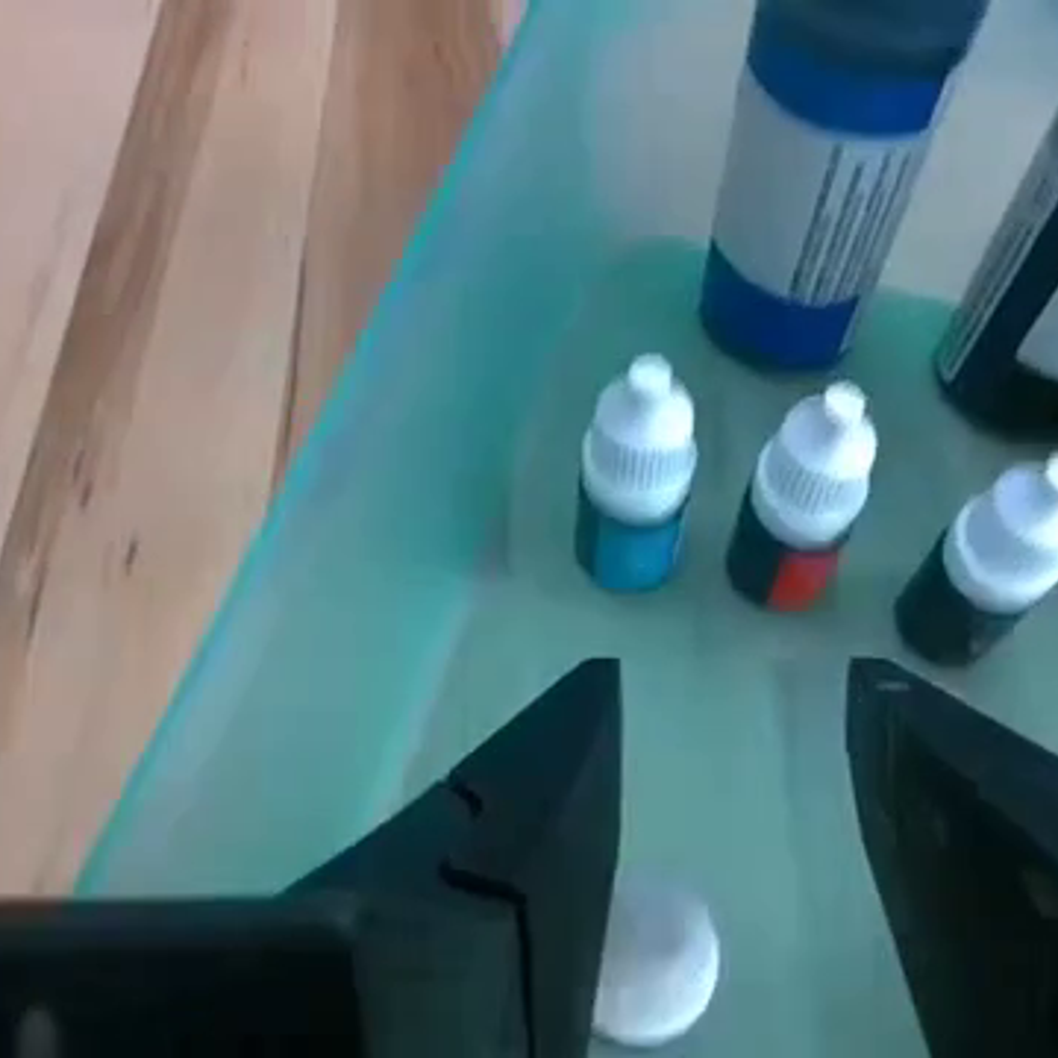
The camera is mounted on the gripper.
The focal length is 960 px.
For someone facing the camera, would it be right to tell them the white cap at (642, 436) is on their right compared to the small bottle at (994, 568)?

yes

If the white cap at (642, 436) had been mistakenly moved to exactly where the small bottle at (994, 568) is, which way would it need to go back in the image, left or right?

left

